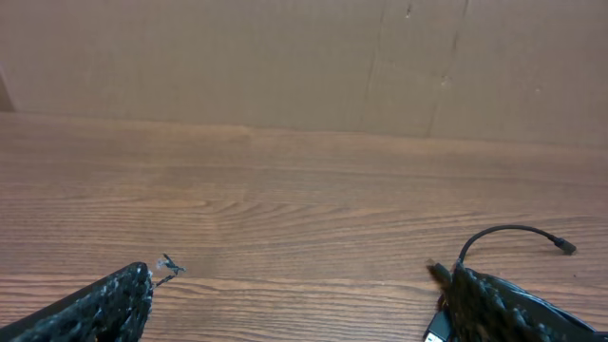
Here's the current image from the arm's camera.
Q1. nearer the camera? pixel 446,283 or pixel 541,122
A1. pixel 446,283

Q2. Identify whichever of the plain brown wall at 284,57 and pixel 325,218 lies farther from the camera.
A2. plain brown wall at 284,57

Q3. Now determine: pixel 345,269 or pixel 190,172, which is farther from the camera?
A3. pixel 190,172

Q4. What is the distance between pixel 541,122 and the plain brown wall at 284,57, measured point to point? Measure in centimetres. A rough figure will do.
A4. 55

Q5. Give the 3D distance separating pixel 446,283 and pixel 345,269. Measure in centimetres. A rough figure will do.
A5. 10

